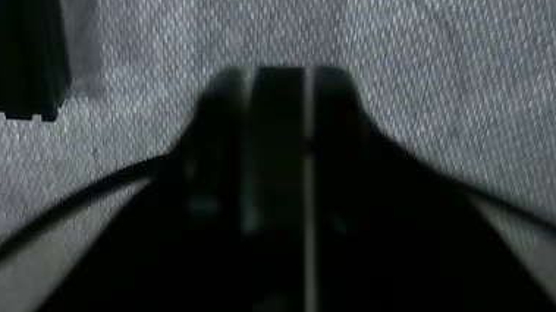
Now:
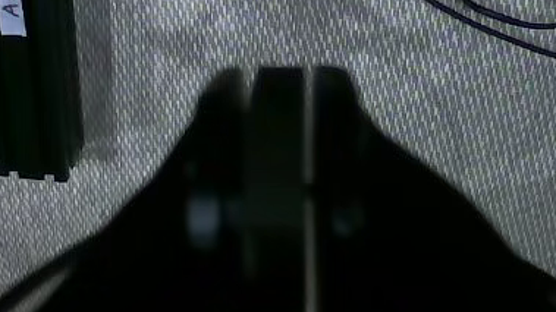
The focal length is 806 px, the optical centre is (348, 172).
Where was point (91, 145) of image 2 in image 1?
[79, 83]
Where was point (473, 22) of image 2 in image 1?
out of view
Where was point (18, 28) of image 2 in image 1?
out of view
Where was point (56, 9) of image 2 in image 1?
out of view
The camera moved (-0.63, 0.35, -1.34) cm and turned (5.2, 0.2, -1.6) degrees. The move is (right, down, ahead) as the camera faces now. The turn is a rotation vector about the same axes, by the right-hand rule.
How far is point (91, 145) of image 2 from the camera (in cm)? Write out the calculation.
In image 1: (79, 83)
Lens distortion: small
Corrected for the turn = (79, 83) rotated by (-5.2, -0.2, 1.6) degrees = (79, 149)
Parallax in x = 79 - 91 = -12 px
Pixels from centre = 79 - 348 = -269 px
Depth = (focal length * move right - pixels from centre * move ahead) / parallax = (806 * (-0.63) - (-269) * (-1.34)) / (-12) = (-507.78 - 360.46) / (-12) = -868.24 / (-12) = 72.4 cm
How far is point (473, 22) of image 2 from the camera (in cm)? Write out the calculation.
In image 1: out of view, so can't triangulate
Depth ≈ 67.1 cm
